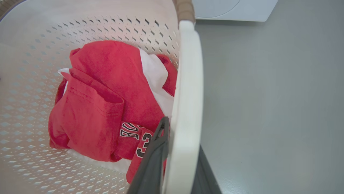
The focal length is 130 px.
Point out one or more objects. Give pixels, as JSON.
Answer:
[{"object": "washing machine", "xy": [231, 10]}]

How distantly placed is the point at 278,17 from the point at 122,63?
0.265m

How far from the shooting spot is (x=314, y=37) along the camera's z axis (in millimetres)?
198

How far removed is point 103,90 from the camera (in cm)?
16.9

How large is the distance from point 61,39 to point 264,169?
14.68 inches

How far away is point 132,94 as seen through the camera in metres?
0.168

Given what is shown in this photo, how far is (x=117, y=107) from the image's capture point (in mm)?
160

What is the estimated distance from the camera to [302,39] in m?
0.204

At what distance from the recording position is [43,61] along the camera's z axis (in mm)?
210

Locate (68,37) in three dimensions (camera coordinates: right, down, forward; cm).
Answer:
(-16.5, -11.3, 20.5)

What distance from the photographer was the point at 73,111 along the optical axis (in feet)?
0.564

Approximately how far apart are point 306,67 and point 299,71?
12mm

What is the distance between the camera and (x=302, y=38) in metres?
0.204

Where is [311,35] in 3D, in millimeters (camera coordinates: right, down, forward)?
(225, -116, 200)

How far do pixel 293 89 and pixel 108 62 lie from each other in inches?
10.69
